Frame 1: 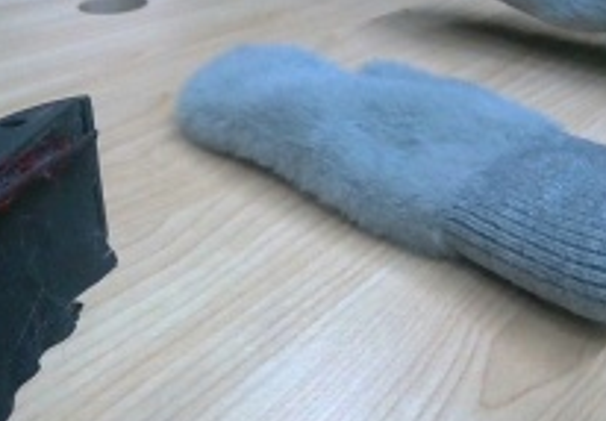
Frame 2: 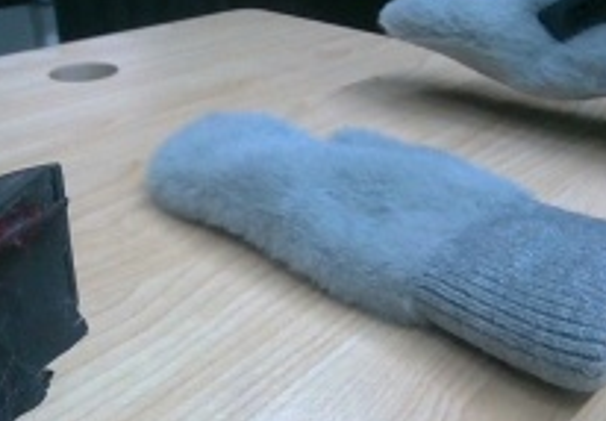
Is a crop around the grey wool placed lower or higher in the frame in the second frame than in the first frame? Lower
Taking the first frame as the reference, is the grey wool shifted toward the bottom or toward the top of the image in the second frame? Toward the bottom
